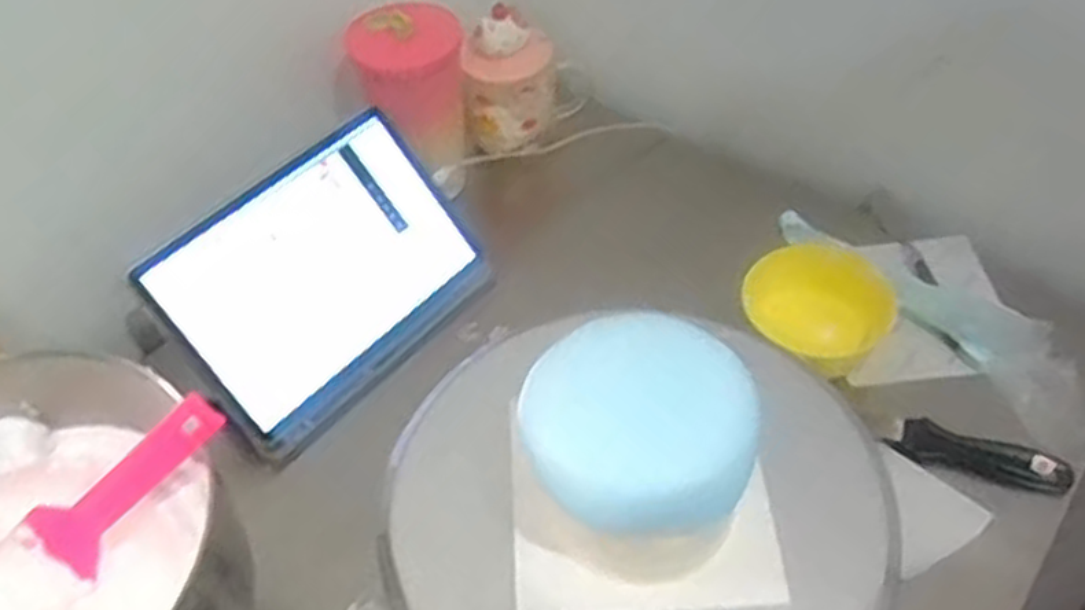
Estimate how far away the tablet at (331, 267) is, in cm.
81.5
